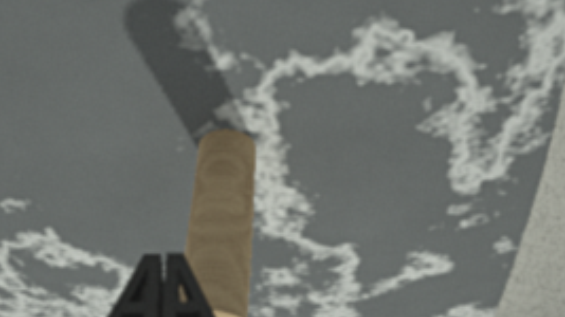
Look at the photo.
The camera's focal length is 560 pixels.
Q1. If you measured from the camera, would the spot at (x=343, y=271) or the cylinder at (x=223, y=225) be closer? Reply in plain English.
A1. The nearer one is the cylinder at (x=223, y=225).

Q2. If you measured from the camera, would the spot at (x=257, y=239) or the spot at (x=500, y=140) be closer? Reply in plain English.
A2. The nearer one is the spot at (x=500, y=140).

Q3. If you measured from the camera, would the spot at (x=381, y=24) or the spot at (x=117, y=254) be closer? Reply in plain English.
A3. The nearer one is the spot at (x=381, y=24).

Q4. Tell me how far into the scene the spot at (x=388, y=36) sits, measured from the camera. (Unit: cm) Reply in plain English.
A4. Roughly 19.3 cm.

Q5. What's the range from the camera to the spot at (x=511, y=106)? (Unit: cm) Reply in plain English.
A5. That's 22.1 cm.

